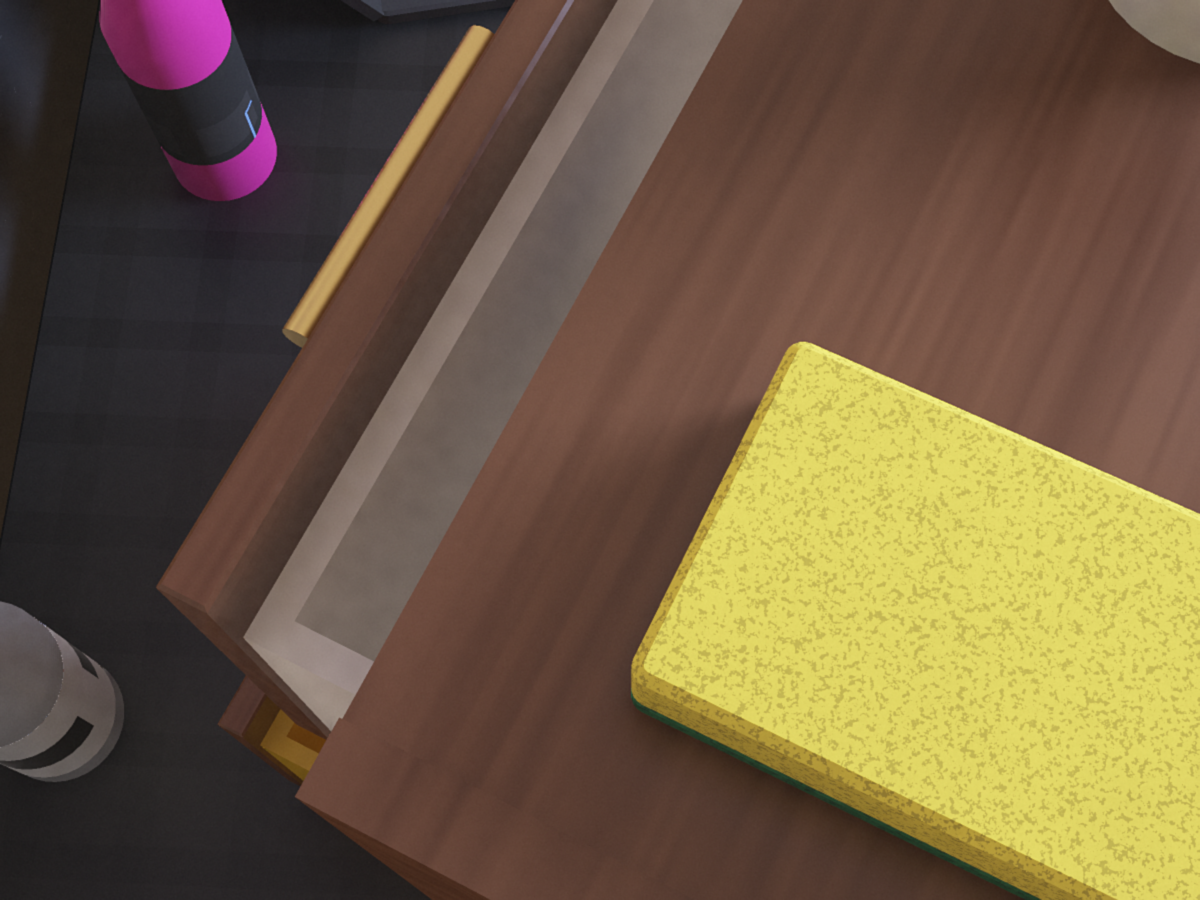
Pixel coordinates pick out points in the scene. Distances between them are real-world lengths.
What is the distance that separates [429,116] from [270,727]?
33.2 cm

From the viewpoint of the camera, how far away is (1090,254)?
325 mm

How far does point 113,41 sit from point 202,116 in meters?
0.064

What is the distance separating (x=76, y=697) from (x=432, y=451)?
428 millimetres

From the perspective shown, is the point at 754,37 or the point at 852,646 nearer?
the point at 852,646

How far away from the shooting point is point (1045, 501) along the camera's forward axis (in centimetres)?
28.0

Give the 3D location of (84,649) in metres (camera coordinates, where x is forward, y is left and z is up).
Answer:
(0.837, 0.265, -0.102)

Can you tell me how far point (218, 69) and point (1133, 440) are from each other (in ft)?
2.033

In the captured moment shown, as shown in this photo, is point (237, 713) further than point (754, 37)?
Yes

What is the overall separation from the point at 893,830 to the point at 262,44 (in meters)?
0.784

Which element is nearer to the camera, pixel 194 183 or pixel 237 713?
pixel 237 713

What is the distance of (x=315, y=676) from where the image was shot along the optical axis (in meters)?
0.349

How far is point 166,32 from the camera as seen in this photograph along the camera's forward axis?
78.3 centimetres

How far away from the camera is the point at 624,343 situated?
0.320 metres

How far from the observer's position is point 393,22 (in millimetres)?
961

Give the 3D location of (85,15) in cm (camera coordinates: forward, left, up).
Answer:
(105.0, 33.1, 28.0)

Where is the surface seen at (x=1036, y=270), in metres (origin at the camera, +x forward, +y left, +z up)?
(0.324, -0.087, 0.036)

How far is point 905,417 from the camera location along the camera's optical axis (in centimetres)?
28.6

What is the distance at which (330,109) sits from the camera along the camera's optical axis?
3.099 ft

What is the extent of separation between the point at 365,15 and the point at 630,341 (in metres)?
0.686

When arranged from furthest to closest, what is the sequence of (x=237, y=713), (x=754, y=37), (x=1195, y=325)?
(x=237, y=713)
(x=754, y=37)
(x=1195, y=325)

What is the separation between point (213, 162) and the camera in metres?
0.886

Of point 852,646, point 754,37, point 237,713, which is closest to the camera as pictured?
point 852,646
